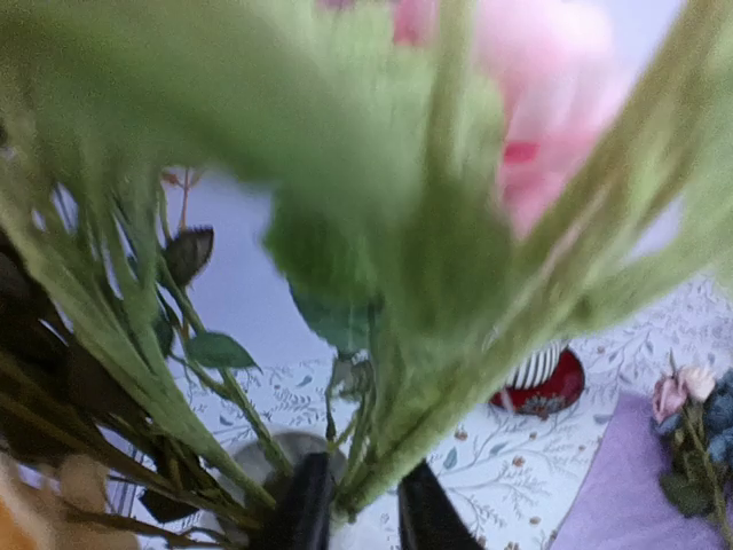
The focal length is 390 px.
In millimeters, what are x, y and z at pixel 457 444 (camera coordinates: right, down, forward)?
(106, 196, 402)

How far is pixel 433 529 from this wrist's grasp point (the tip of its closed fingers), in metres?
0.04

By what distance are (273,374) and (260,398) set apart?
0.148 feet

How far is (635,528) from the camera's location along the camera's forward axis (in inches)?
10.44

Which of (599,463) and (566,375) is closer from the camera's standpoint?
(599,463)

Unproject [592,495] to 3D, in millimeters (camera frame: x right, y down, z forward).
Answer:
(240, 235, 312)

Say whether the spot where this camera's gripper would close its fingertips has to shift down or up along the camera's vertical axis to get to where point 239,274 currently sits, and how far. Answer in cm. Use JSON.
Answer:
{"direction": "up", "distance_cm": 4.7}

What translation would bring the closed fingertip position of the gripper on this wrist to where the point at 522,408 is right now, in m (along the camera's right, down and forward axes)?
(0.191, 0.114, 0.329)

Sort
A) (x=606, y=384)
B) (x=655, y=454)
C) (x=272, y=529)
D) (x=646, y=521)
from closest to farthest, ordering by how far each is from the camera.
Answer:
(x=272, y=529) < (x=646, y=521) < (x=655, y=454) < (x=606, y=384)

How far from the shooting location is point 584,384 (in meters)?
0.43

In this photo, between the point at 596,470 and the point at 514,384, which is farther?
the point at 514,384

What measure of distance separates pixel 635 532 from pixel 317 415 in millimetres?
389

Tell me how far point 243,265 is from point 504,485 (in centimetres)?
38.8

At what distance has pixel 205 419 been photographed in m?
0.45

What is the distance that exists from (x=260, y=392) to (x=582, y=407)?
0.42 meters

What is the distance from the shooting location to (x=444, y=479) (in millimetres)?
364

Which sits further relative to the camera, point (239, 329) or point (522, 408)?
point (239, 329)

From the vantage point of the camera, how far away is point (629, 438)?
35.9 cm

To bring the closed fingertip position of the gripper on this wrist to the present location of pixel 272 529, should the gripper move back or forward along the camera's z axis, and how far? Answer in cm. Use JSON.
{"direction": "back", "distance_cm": 3.4}

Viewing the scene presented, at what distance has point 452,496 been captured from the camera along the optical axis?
0.34 metres

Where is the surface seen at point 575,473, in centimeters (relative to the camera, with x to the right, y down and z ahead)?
(23.0, 22.1, 34.1)

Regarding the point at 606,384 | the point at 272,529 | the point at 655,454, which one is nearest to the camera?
the point at 272,529

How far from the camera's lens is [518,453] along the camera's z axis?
0.38 metres

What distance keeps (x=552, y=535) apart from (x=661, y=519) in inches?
5.00

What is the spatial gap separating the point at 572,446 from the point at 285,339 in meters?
0.39

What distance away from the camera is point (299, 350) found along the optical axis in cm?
53.3

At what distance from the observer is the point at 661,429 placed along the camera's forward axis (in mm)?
329
